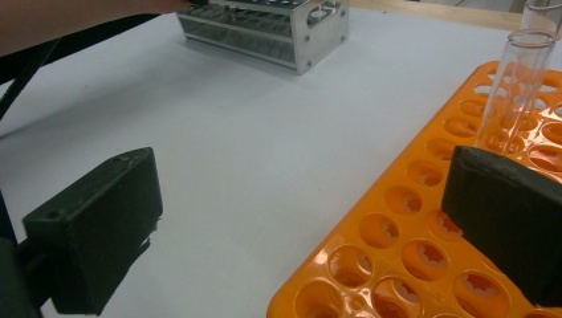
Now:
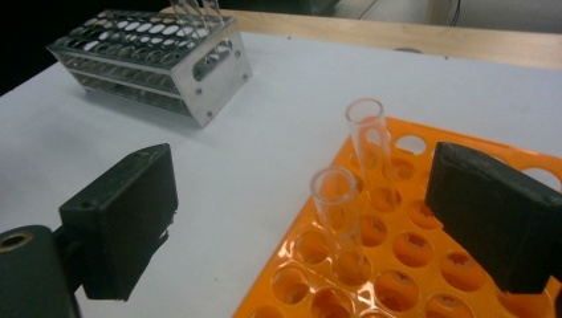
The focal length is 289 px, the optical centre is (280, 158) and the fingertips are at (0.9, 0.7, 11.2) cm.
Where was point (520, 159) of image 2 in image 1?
out of view
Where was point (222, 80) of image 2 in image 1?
[325, 34]
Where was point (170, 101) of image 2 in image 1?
[273, 49]
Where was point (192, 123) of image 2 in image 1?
[291, 70]
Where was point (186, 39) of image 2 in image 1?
out of view
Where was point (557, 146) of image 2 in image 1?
out of view
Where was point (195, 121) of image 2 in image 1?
[296, 67]
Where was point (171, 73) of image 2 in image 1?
[291, 13]
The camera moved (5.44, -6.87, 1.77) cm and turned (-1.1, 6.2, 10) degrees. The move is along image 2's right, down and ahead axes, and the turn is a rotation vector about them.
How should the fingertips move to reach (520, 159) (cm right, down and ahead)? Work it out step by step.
Match in image 1: out of view, so can't triangulate
Estimated depth ≈ 16.1 cm
Right of the camera = (x − centre x) × depth ÷ focal length = (520 − 280) × 16.1 ÷ 289 = 13.4 cm
Down from the camera = (y − centre y) × depth ÷ focal length = (159 − 158) × 16.1 ÷ 289 = 0.1 cm
Offset = (right, down, depth) − fingertips = (13.4, 0.1, 16.1) − (0.9, 0.7, 11.2) = (12.5, -0.6, 4.9) cm
Would the fingertips close on that exact spot? no
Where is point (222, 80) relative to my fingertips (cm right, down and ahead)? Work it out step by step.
Match in image 1: (325, 34)
Lens distortion: small
With the camera's turn undone = (325, 34) rotated by (1.1, -6.2, -10) degrees = (271, 25)
Disparity in y = 25 − 80 = -55 px
Pixels from centre = 25 − 158 = -133 px
Depth = (focal length × move down − pixels from centre × move ahead) ÷ disparity = (289 × (-6.87) − (-133) × 1.77) ÷ (-55) = (-1985.43 − (-235.41)) ÷ (-55) = -1750.02 ÷ (-55) = 31.8 cm
Right of the camera = (x − centre x) × depth ÷ focal length = (222 − 280) × 31.8 ÷ 289 = -6.4 cm
Down from the camera = (y − centre y) × depth ÷ focal length = (80 − 158) × 31.8 ÷ 289 = -8.6 cm
Offset = (right, down, depth) − fingertips = (-6.4, -8.6, 31.8) − (0.9, 0.7, 11.2) = (-7.3, -9.3, 20.6) cm
Would the fingertips close on that exact spot? no
